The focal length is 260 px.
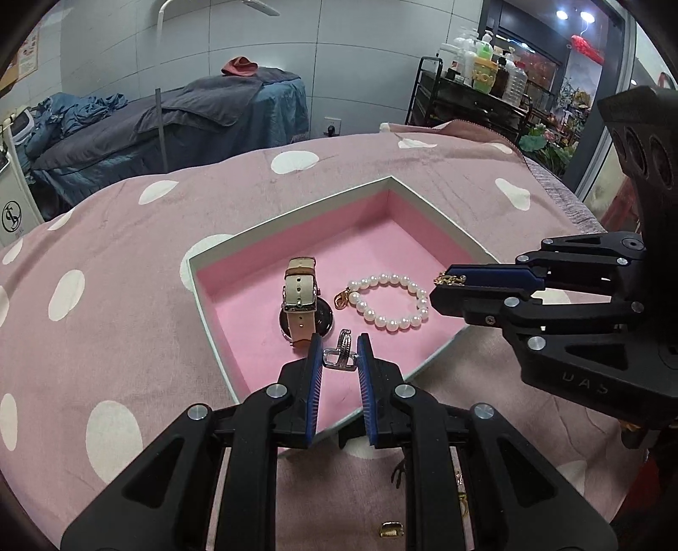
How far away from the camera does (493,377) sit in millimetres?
162

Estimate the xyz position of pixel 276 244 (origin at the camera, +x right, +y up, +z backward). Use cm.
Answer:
(-5.2, 2.4, -21.2)

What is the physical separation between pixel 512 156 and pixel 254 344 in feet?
1.765

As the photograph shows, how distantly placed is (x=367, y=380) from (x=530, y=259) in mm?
107

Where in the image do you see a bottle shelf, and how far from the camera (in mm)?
(474, 103), 611 mm

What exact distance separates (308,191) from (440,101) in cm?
66.4

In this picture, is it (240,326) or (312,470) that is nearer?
(312,470)

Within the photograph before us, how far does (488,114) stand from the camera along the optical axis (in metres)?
0.621

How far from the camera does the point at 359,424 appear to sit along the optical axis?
0.484 ft

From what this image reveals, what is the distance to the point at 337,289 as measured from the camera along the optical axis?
0.213m

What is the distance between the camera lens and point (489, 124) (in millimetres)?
654

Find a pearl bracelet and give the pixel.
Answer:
[392, 301]

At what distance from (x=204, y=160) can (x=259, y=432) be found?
81.0 cm

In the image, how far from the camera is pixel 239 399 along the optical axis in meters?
0.117

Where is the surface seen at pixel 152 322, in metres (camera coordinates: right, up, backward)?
(-0.155, -0.041, -0.174)

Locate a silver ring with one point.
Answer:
[341,356]

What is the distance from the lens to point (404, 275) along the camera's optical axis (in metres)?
0.224

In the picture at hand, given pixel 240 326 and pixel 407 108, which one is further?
pixel 407 108

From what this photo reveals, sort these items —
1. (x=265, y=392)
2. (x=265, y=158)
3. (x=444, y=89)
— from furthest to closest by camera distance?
(x=444, y=89) > (x=265, y=158) > (x=265, y=392)

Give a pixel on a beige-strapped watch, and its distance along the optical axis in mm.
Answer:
[302,305], 145 mm

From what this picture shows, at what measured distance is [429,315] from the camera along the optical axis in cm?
19.9
